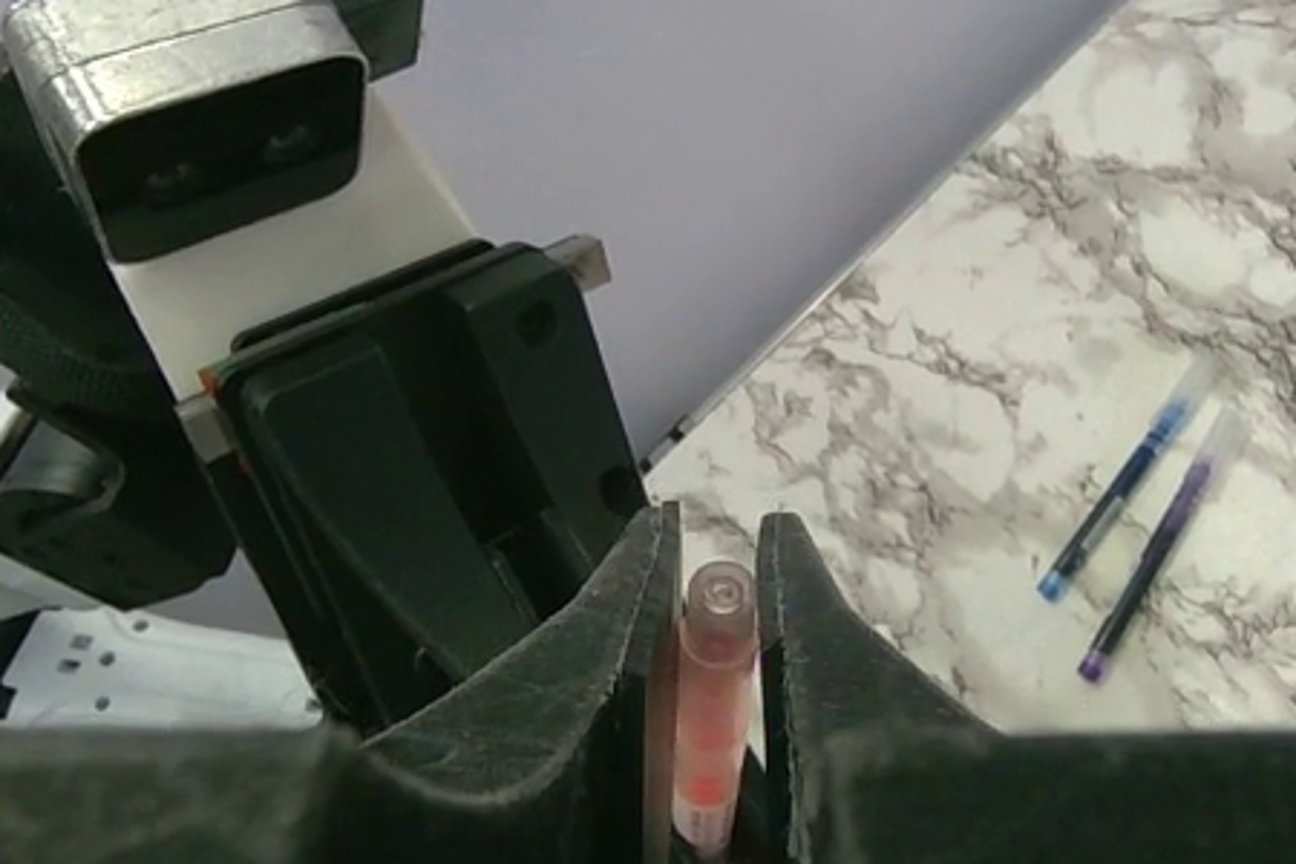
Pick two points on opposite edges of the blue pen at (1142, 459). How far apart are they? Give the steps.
True span ≈ 14.3 cm
Opposite edges: (1044, 597), (1211, 363)
Apparent span = √((1211 - 1044)² + (597 - 363)²) = 287 px
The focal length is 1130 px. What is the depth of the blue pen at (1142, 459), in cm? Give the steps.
Depth = focal length · true span / apparent span = 1130 · 14.3 / 287 = 56.3 cm
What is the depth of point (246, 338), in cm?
18.1
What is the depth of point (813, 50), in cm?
72.4
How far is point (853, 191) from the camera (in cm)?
78.4
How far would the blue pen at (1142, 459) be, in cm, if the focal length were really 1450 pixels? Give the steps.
Depth = focal length · true span / apparent span = 1450 · 14.3 / 287 = 72.2 cm
